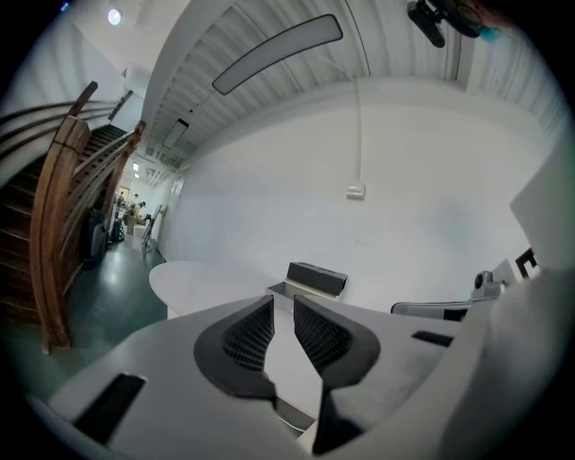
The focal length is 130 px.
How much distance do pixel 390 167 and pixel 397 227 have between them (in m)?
0.326

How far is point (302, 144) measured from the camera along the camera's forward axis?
918 millimetres

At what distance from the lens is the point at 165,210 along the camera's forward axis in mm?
2829

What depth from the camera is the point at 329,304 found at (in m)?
0.095

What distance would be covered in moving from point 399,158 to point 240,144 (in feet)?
5.168

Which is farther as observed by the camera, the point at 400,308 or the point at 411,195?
the point at 411,195

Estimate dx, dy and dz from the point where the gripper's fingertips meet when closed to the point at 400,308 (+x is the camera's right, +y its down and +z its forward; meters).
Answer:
(0.119, 0.035, 0.003)

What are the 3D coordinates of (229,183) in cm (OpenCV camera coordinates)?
(-59.1, -47.3, 130.3)

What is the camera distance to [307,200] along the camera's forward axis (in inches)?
31.22

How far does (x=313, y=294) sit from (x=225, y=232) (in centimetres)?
95.3

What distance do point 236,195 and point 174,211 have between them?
2.111 metres

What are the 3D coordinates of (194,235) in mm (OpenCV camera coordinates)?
(-1145, 80, 1498)

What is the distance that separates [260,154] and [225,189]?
51.2cm

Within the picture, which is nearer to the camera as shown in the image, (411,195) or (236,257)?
(411,195)

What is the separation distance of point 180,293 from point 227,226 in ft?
2.780

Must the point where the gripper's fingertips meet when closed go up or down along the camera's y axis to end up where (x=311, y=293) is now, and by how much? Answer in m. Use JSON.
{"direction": "down", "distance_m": 0.201}

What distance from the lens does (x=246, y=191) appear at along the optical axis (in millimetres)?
1117

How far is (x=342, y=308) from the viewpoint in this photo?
0.083 m

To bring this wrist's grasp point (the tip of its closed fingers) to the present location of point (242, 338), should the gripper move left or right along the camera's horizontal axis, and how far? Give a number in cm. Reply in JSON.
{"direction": "left", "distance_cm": 3.5}

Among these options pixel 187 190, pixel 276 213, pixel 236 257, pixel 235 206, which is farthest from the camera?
pixel 187 190

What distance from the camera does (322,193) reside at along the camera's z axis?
750 mm

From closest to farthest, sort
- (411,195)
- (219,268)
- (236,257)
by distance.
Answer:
(411,195) < (219,268) < (236,257)

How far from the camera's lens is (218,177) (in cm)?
148.0

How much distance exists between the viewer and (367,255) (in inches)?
22.35

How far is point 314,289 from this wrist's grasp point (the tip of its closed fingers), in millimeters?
462

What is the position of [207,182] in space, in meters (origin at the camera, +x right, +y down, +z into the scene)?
(-1.057, -0.627, 1.623)

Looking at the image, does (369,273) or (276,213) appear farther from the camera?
(276,213)
